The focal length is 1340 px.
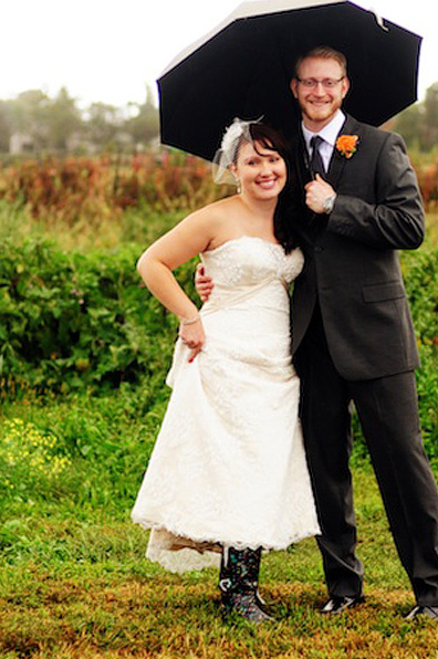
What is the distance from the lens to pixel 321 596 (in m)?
6.01

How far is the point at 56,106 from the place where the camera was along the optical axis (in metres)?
26.8

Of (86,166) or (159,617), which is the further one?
(86,166)

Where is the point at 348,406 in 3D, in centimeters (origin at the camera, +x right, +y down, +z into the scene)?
(56, 33, 572)

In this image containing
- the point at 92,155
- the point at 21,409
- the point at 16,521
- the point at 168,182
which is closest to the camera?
the point at 16,521

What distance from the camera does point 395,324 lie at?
18.4ft

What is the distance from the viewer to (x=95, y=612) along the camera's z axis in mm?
5693

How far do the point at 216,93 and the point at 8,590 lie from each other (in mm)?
2387

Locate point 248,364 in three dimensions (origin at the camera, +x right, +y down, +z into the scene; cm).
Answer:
(12, 15, 558)

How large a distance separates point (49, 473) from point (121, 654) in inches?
117

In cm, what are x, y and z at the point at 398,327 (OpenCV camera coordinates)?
(76, -1, 561)

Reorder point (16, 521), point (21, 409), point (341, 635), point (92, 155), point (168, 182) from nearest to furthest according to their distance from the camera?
1. point (341, 635)
2. point (16, 521)
3. point (21, 409)
4. point (168, 182)
5. point (92, 155)

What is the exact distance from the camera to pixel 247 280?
5.61 metres

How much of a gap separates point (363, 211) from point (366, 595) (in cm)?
180

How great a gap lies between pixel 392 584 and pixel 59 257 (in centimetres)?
511

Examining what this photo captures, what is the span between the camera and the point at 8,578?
6.19m

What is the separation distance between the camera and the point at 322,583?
6.27 metres

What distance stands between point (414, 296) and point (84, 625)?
5110mm

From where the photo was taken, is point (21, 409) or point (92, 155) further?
point (92, 155)

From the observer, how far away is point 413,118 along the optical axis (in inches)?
1136

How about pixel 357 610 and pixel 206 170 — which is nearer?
pixel 357 610

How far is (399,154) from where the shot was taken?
18.4ft

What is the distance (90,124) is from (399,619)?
22.9 metres
